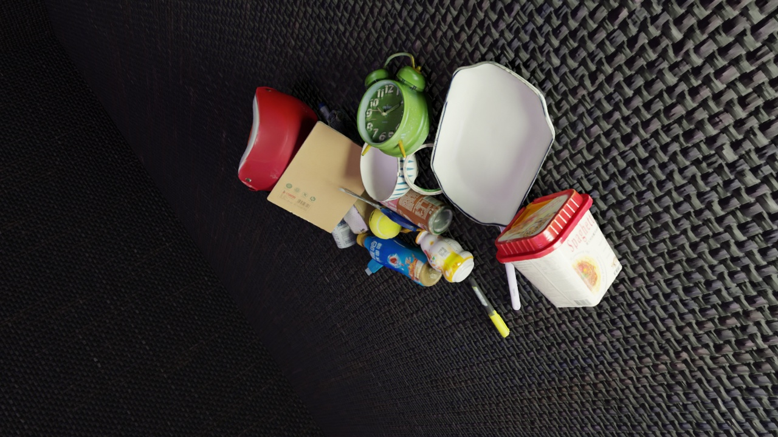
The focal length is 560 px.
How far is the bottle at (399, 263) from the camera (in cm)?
111.2
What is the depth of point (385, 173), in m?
0.91
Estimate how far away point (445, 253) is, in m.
0.95
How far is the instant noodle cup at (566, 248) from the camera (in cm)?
71.9
